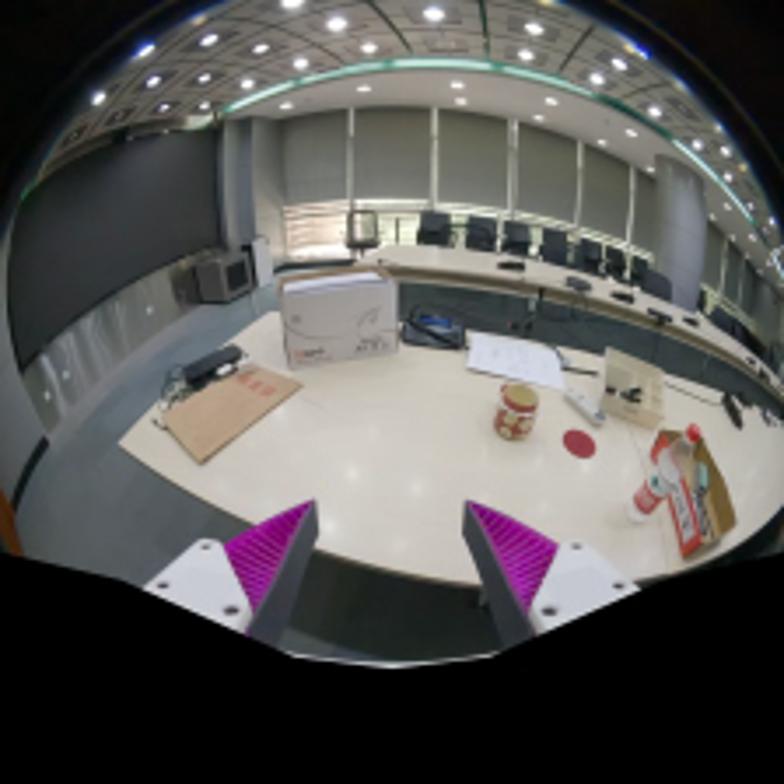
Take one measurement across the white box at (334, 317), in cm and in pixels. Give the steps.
True size ~ 30.1 cm
Opposite edges: (285, 324), (396, 310)
Size in the image = sqrt((396 - 285)**2 + (324 - 310)**2) = 112 px
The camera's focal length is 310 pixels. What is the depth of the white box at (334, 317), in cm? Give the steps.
Distance from the camera = focal length * true size / size in the image = 310 * 30.1 / 112 = 83.3 cm
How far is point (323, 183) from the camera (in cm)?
423.1
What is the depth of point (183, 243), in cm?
281.9
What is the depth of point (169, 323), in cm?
291.5
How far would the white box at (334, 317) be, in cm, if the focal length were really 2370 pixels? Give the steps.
Distance from the camera = focal length * true size / size in the image = 2370 * 30.1 / 112 = 636.9 cm
